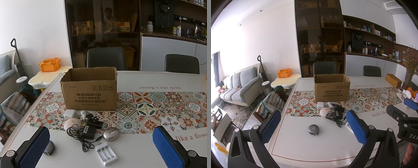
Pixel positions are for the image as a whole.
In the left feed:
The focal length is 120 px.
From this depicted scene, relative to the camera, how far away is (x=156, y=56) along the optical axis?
127.0cm

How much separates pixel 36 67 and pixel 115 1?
1660mm

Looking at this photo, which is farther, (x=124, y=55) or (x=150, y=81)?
(x=124, y=55)

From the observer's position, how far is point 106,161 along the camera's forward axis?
1.033 feet

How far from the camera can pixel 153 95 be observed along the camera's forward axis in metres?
0.633

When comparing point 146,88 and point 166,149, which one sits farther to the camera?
point 146,88

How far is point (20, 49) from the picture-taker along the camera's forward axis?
1832 mm

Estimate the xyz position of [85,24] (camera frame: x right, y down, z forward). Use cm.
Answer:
(-21.1, -71.4, 135.8)

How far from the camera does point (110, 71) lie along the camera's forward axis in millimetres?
599

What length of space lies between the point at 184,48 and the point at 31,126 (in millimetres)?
1560

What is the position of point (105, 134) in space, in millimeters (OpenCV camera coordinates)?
(6, 172, 399)

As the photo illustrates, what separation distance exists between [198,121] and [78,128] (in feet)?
1.705

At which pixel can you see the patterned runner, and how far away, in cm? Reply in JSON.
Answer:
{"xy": [159, 110], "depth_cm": 52.0}

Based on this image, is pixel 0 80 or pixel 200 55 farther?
pixel 0 80

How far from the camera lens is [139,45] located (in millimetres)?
1365

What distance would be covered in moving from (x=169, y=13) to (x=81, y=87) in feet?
5.226

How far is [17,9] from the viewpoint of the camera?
1.489 metres

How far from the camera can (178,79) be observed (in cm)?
79.2
